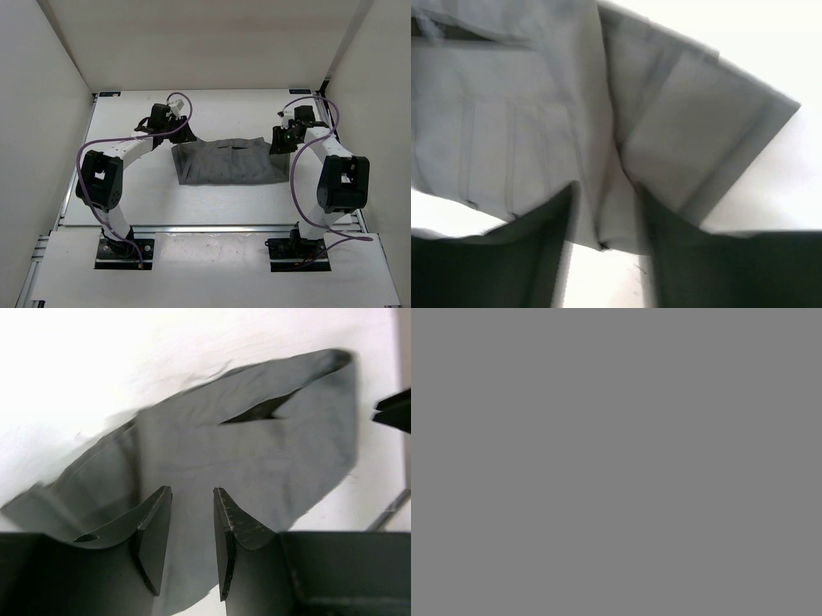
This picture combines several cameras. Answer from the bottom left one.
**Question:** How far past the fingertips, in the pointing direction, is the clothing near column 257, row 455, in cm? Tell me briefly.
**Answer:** Still 12.8 centimetres.

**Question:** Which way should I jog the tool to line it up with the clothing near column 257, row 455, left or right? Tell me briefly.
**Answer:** Confirmed: right.

